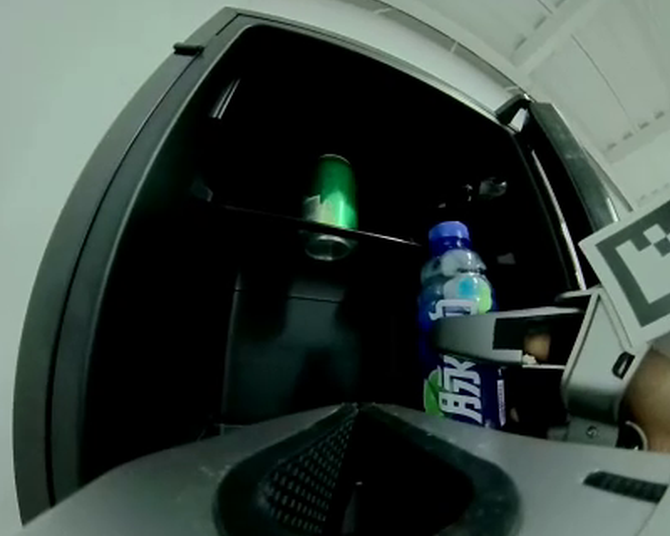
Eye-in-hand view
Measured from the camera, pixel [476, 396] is 14.8cm away.
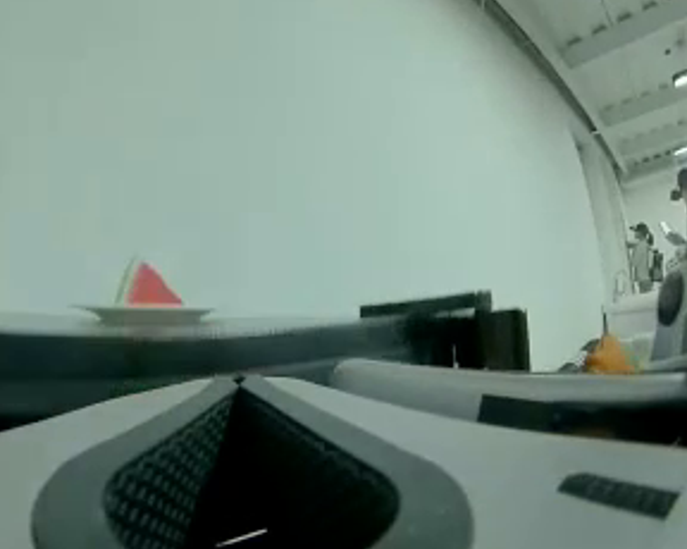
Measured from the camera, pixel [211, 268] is 54.4cm away.
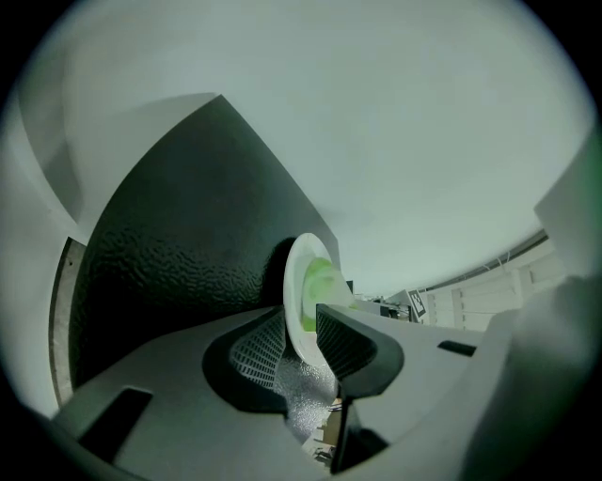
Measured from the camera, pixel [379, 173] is 24.6cm away.
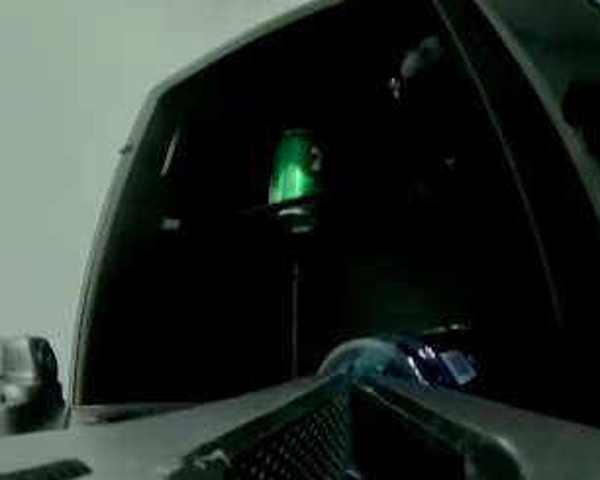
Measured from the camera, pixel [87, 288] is 24.4cm away.
